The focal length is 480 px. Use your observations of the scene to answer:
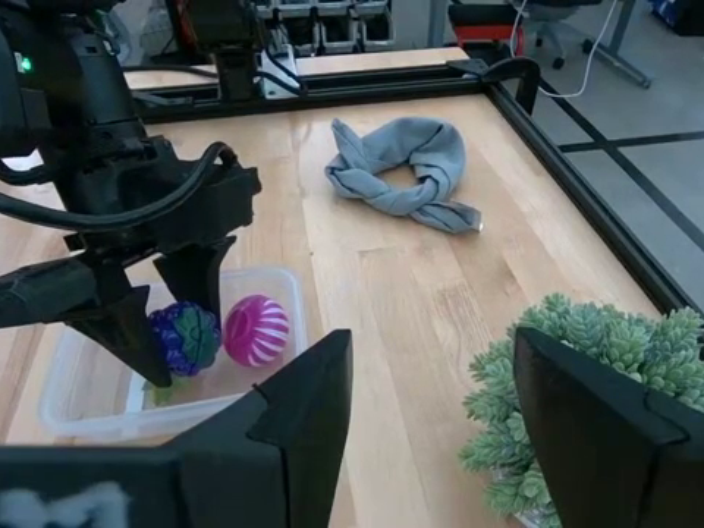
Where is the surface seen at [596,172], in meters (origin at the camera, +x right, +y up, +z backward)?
(1.079, 0.405, -2.017)

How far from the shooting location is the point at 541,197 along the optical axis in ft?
1.746

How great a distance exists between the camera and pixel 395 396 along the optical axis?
362 mm

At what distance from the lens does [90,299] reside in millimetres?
259

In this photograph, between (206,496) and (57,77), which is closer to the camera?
(206,496)

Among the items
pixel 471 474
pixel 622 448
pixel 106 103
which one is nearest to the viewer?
pixel 622 448

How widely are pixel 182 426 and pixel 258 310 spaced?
9.6 cm

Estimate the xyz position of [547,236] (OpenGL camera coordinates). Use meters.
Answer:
(0.205, 0.028, -0.483)

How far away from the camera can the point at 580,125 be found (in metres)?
2.314

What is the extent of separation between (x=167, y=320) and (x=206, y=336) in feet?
0.083

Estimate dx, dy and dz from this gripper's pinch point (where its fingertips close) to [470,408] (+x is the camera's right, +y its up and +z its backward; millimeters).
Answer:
(49, -64, -160)

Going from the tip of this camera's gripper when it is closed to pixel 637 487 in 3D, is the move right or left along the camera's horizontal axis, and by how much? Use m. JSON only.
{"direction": "right", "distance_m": 0.018}

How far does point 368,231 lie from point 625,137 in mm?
2246

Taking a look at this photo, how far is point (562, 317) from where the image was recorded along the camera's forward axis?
262mm

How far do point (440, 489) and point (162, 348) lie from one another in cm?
20.2

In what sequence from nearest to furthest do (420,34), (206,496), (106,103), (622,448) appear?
(206,496)
(622,448)
(106,103)
(420,34)

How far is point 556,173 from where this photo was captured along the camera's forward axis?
0.550m

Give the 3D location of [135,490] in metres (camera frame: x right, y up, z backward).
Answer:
(-0.016, -0.017, -0.036)

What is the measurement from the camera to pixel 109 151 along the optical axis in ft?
0.883

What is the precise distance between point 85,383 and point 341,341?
1.105ft

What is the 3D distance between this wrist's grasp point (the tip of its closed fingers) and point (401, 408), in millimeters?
264

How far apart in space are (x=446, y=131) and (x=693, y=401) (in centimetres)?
40.3

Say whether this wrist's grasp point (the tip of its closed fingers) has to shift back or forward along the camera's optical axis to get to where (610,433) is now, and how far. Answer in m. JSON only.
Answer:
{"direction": "back", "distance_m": 0.044}

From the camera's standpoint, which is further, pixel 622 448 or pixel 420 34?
pixel 420 34

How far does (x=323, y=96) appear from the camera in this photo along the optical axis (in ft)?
2.250

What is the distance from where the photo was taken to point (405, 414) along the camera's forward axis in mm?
351

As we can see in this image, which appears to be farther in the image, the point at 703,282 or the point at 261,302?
the point at 703,282
